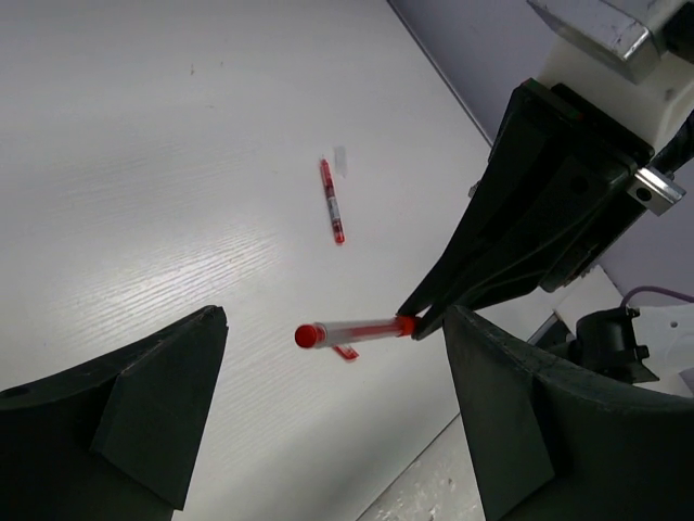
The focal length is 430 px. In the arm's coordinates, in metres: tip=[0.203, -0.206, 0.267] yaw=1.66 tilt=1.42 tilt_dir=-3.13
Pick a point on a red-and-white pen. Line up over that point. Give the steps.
Red-and-white pen: at (329, 187)
Where the gripper would land: (327, 317)
Gap right in the image ≈ 0.108 m
Gap up in the image ≈ 0.282 m
Image right, in the arm's axes = (cos(yaw), sin(yaw)) = (cos(1.66), sin(1.66)) = (-0.089, 0.996)
Image up, in the arm's axes = (-sin(yaw), cos(yaw)) = (-0.996, -0.089)
Move = gap right × image right + gap up × image up = 0.108 × (-0.089, 0.996) + 0.282 × (-0.996, -0.089) = (-0.290, 0.082) m
New position = tip + move = (0.203, -0.206) + (-0.290, 0.082) = (-0.087, -0.124) m
Distance to move = √((-0.290)² + 0.082²) = 0.301 m
Lined up already (within 0.02 m)? 0.301 ≥ 0.02, so no
